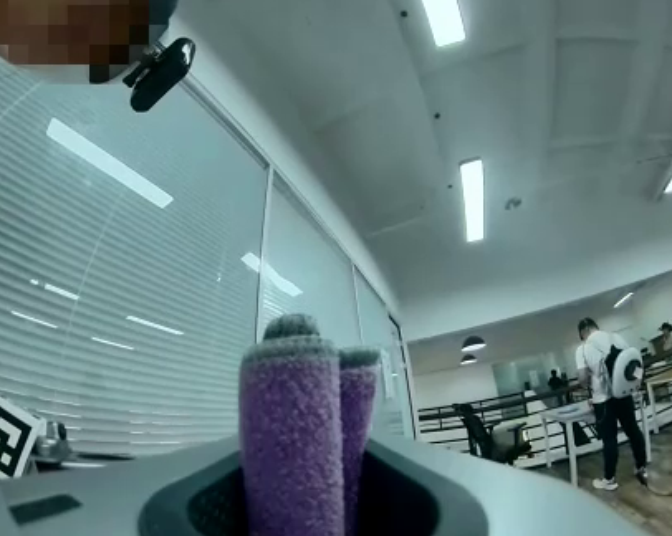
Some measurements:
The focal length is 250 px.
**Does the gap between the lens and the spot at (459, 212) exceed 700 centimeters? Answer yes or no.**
No.

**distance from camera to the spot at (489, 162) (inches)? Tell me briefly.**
The spot at (489, 162) sits 110.2 inches from the camera.

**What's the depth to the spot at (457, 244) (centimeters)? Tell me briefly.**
The spot at (457, 244) lies at roughly 399.5 centimeters from the camera.

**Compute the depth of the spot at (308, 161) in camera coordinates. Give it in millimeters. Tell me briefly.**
The spot at (308, 161) has a depth from the camera of 1940 millimeters.

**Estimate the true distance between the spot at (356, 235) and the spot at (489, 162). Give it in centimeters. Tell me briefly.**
From the spot at (356, 235) to the spot at (489, 162) it is 196.8 centimeters.

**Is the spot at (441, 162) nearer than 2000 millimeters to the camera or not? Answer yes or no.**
No.

